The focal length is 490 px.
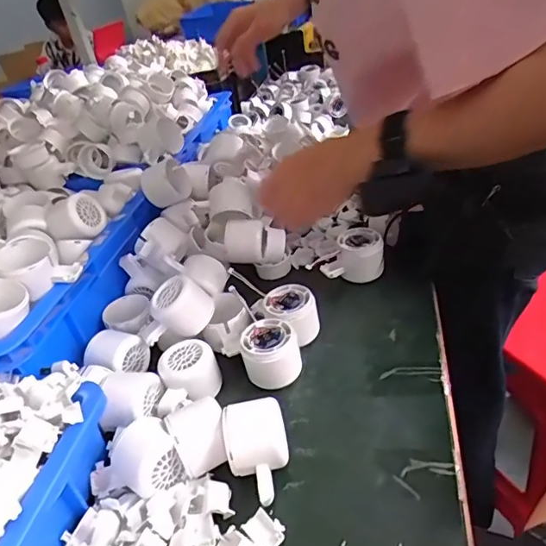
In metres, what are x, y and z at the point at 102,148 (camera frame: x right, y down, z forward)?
(-0.266, -0.193, 0.757)

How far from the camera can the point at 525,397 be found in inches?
34.37

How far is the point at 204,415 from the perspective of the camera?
43.0cm

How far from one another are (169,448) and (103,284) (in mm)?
292

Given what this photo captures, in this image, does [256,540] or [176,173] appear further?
[176,173]

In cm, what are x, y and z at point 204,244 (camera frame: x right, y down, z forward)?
(-8.9, -3.7, 64.0)

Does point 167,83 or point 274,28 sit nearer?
point 274,28

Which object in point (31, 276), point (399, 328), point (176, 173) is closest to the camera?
point (31, 276)

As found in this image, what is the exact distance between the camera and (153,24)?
8.336 ft

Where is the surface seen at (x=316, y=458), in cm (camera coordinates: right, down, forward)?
(3.8, 16.1, 42.6)

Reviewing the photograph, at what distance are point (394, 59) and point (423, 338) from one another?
28.4cm

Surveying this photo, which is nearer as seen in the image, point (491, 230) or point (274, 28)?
point (491, 230)

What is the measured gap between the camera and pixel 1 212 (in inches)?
24.94

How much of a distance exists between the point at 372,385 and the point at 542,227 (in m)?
0.263

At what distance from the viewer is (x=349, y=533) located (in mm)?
370

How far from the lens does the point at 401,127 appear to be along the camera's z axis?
43.8 centimetres

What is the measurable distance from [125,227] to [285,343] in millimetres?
275

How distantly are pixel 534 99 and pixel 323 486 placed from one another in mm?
351

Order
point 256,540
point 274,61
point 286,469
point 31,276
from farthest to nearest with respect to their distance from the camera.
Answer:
point 274,61 → point 31,276 → point 286,469 → point 256,540

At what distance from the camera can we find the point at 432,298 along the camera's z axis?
57.6 centimetres

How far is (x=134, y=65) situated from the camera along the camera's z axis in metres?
1.079

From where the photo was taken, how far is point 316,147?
0.464 metres

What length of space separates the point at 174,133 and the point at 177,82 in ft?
0.898
